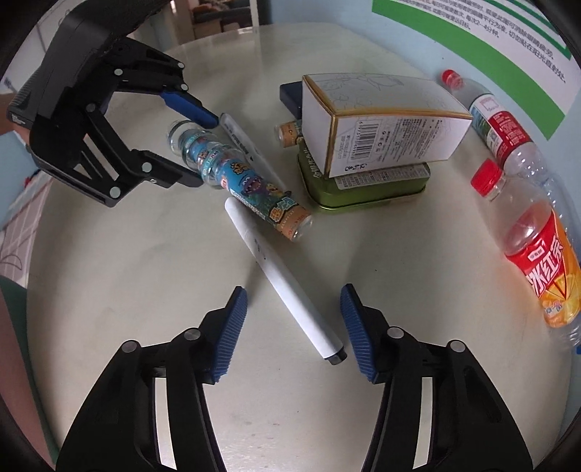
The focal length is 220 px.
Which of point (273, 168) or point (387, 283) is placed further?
point (273, 168)

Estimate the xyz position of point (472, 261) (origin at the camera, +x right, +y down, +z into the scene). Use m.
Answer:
(0.135, 0.019, 0.128)

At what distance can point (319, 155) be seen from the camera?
0.12 metres

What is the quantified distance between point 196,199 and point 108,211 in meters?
0.10

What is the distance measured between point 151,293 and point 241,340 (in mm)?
70

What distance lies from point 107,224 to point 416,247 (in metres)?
0.25

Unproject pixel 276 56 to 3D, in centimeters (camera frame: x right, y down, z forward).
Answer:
(-2.8, -29.7, 27.8)

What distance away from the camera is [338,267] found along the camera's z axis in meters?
0.13

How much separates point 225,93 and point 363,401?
12.75 inches

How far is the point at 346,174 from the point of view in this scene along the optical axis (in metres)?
0.13

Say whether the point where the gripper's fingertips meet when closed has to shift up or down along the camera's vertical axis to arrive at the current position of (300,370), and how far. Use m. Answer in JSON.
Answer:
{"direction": "down", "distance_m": 0.037}

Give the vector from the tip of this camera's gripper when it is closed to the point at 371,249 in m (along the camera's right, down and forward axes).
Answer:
(0.048, -0.028, 0.006)

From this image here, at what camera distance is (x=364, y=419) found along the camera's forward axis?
0.298ft

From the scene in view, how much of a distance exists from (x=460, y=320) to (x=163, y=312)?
0.644 feet

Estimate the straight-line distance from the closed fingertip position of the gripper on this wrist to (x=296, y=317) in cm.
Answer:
1.6

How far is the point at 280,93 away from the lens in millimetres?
196

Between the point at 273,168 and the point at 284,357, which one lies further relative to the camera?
the point at 273,168

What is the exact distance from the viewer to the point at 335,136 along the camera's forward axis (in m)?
0.10

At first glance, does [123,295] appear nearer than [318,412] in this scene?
No

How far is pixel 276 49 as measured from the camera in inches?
11.76

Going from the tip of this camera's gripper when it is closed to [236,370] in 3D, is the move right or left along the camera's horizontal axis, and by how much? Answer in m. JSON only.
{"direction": "left", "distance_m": 0.033}

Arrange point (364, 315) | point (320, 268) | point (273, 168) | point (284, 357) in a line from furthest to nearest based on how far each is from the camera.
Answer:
point (273, 168), point (320, 268), point (284, 357), point (364, 315)

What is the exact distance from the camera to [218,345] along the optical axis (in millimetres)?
69

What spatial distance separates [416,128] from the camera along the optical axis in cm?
10.1

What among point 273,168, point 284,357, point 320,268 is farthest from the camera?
point 273,168

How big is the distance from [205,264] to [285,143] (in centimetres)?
10.3

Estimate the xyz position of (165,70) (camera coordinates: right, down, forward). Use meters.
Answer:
(-0.108, -0.140, 0.125)
